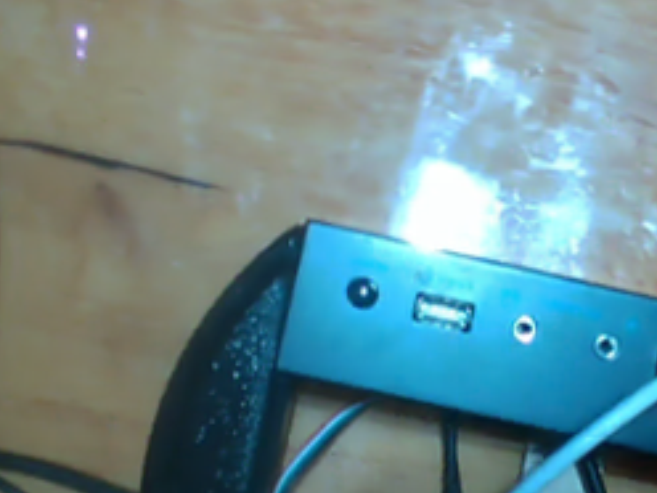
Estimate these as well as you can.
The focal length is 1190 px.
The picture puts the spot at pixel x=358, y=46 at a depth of 40.8 cm.
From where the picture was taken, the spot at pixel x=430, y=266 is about 31.7 cm away.
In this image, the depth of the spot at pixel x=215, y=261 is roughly 40.6 cm.
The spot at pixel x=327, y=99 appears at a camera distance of 40.7 cm.
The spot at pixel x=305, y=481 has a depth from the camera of 39.4 cm.
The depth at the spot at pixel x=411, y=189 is 40.1 cm.
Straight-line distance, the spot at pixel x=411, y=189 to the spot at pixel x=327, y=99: 4.2 cm.
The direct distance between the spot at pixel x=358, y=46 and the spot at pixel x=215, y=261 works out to 8.6 cm.
